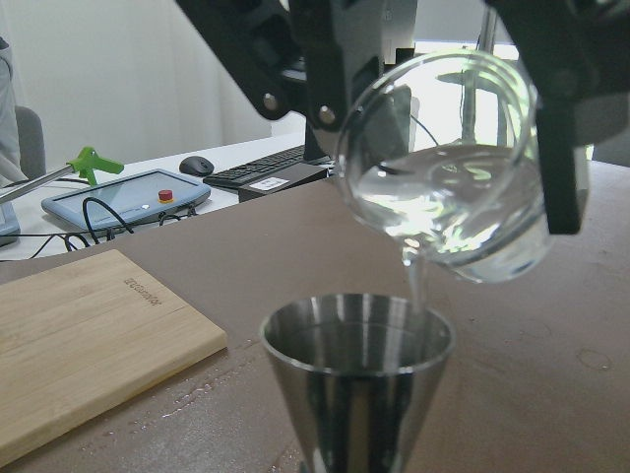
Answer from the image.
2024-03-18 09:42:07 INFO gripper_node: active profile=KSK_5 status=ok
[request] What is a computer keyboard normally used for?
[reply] It is used for typing text and commands into a computer.
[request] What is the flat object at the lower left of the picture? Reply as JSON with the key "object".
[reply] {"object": "wooden cutting board"}
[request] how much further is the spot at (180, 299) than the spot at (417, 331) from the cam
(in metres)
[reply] 0.352
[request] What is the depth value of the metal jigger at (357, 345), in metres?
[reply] 0.132
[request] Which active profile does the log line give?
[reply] The log line gives the active profile as KSK_5.
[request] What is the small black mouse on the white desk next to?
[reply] A black keyboard
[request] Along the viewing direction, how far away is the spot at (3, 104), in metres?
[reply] 1.106
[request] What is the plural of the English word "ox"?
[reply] Oxen
